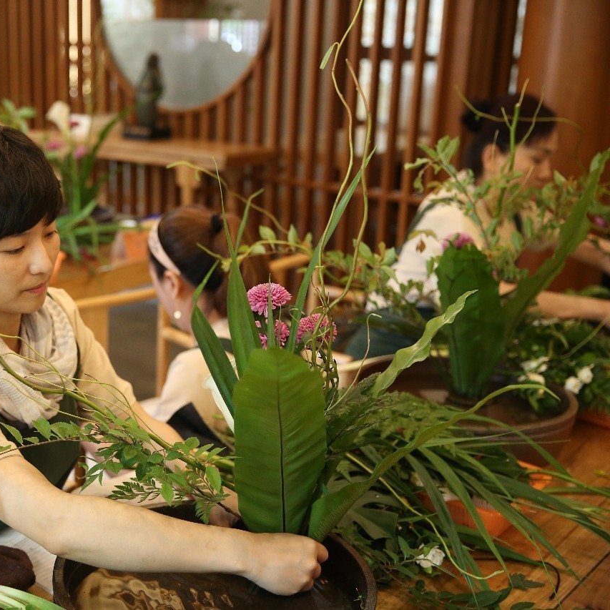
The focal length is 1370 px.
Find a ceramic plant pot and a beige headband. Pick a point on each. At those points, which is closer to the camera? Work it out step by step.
Ceramic plant pot: at (215, 586), depth ≈ 163.9 cm
Beige headband: at (161, 250), depth ≈ 228.4 cm
Depths: 163.9 < 228.4
Closer: ceramic plant pot
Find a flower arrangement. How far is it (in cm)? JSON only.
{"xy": [79, 183], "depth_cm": 320.2}
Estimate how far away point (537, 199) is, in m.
2.216
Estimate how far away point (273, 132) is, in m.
4.797
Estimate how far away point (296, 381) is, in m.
1.505
